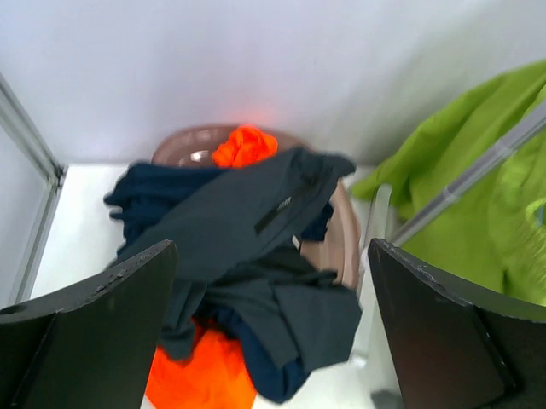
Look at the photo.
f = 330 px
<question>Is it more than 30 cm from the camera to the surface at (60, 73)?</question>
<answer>Yes</answer>
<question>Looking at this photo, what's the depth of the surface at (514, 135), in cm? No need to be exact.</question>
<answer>Approximately 32 cm.</answer>
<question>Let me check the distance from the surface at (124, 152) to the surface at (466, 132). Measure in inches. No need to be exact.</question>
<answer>Just about 24 in.</answer>
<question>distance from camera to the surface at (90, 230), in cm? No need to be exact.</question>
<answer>I'd estimate 60 cm.</answer>
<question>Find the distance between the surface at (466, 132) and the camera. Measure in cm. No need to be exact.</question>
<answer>Maybe 52 cm.</answer>
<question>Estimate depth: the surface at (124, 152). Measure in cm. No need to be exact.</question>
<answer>Estimated at 66 cm.</answer>
